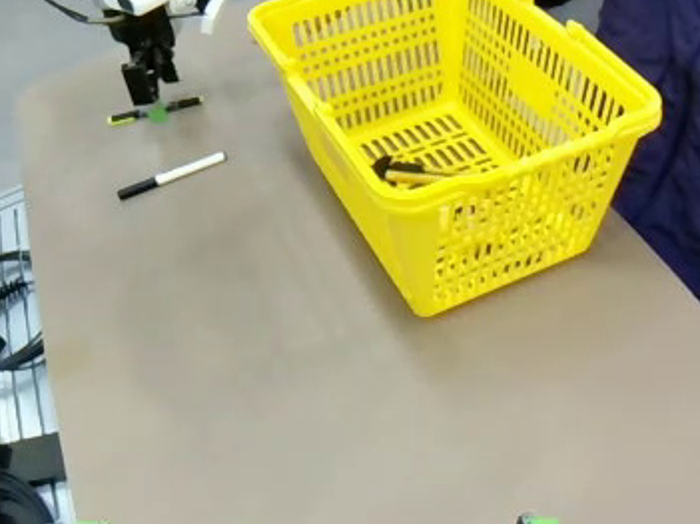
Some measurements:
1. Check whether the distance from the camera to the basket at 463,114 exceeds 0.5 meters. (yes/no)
yes
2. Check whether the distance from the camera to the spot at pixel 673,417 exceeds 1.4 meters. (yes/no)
no
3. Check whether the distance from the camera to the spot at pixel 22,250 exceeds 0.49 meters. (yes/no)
yes
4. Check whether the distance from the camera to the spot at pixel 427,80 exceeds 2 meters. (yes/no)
no
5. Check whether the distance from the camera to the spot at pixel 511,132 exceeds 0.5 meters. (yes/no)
yes
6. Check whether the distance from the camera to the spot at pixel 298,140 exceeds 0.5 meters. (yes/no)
yes
